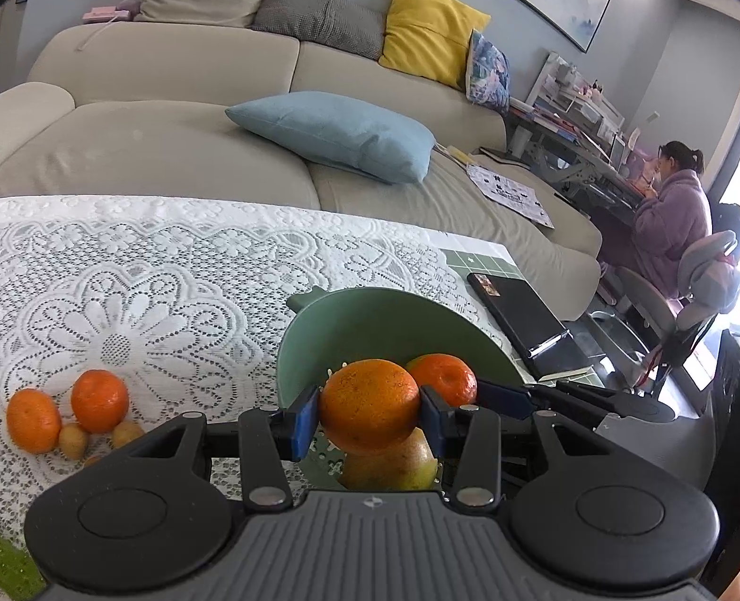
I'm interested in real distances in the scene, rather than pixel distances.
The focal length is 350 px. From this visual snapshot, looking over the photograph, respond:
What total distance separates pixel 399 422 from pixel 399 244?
1.456 ft

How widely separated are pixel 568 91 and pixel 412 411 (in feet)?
6.443

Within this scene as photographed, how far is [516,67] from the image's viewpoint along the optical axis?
1345mm

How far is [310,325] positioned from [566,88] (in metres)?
1.921

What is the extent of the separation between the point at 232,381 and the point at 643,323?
6.496ft

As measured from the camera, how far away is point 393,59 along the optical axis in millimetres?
1090

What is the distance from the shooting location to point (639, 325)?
4.997ft

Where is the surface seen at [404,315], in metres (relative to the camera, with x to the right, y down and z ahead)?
(0.030, 0.013, 0.303)

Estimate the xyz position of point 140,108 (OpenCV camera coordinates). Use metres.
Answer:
(-0.590, -0.497, 0.666)

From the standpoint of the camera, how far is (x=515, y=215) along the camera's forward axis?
92.7 centimetres

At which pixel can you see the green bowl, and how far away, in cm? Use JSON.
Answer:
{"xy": [370, 320], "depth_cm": 29.5}

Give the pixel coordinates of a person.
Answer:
(674, 197)

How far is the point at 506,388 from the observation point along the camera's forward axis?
19.5cm

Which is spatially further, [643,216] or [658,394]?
[658,394]

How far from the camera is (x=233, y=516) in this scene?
0.051m

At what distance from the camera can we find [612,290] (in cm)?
193.4

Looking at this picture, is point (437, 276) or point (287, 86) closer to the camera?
point (437, 276)

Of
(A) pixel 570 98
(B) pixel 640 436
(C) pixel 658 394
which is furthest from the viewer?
(A) pixel 570 98

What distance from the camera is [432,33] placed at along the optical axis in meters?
1.058
